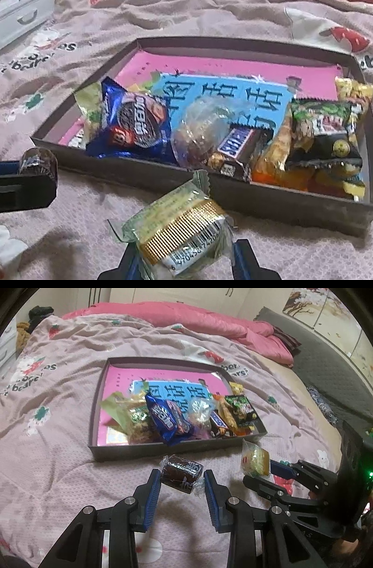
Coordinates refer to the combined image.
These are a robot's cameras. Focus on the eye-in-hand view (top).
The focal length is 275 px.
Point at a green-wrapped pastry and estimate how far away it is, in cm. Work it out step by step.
Location: (180, 229)
Edges: (142, 271), (225, 212)
Apparent size = √((225 − 142)² + (271 − 212)²) = 102 px
Real size ≈ 4.0 cm
Depth = focal length × real size / apparent size = 275 × 4.0 / 102 = 10.8 cm
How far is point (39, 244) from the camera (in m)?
0.193
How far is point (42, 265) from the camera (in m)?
0.181
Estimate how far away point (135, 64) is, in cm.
35.3
